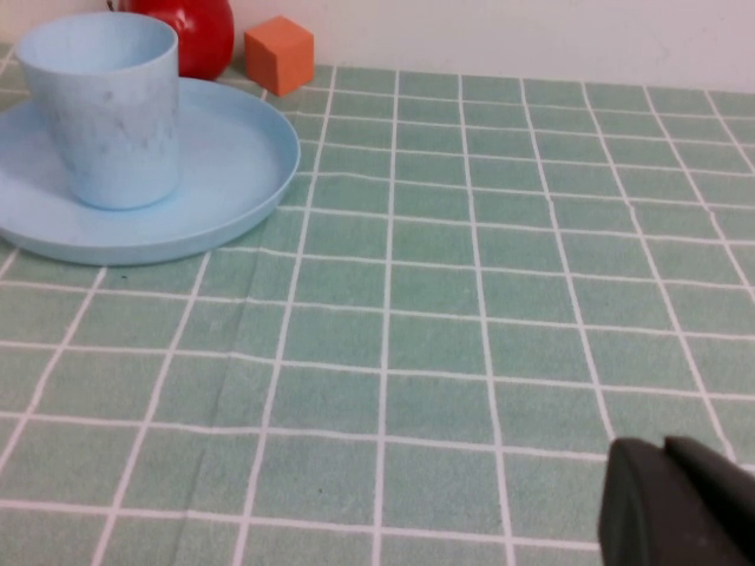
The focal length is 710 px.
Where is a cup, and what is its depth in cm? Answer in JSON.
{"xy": [104, 109], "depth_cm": 35.0}
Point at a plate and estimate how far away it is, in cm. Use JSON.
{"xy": [237, 165], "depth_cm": 45.1}
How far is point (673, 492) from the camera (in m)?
0.093
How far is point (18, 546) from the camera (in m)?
0.260
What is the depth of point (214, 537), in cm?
26.7
